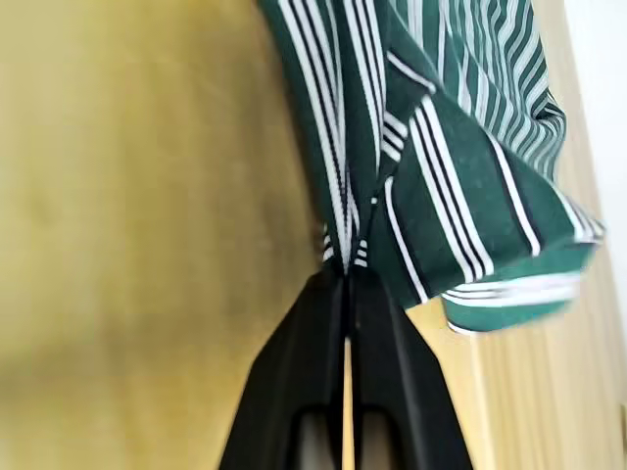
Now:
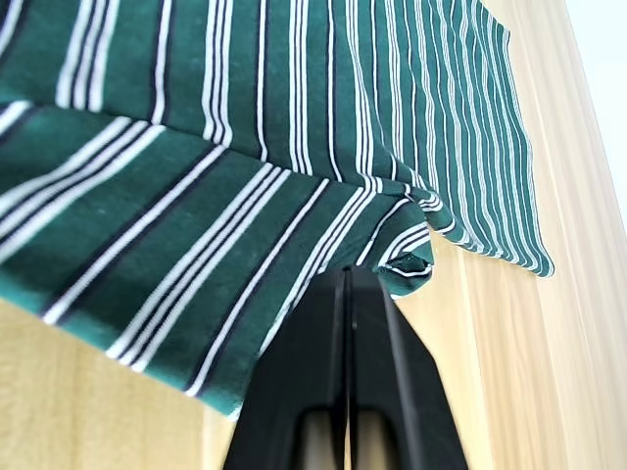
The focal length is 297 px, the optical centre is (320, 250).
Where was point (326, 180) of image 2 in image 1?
moved
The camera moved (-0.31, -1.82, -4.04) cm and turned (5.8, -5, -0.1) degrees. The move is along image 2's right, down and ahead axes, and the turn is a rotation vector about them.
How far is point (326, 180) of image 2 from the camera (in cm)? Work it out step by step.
In image 1: it moved, so can't triangulate
Estimated depth ≈ 15.5 cm
